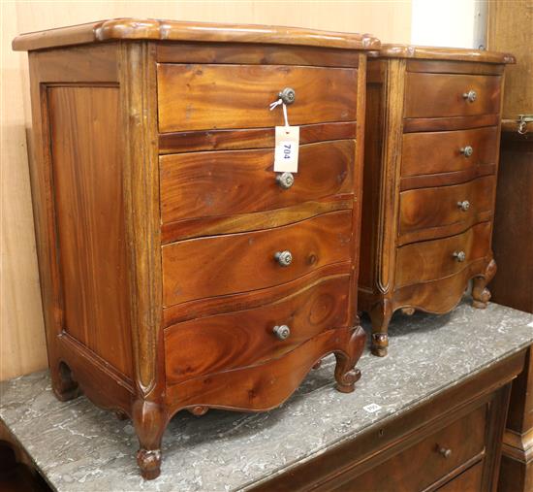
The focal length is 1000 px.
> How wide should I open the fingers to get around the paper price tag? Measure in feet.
For the paper price tag, the width is 0.1 ft.
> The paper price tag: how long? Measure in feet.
The longest visible dimension of the paper price tag is 0.2 ft.
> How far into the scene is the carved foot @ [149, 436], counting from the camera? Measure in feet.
The carved foot @ [149, 436] appears at a camera distance of 4.8 ft.
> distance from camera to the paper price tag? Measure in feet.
The distance between the camera and the paper price tag comes out to 5.0 ft.
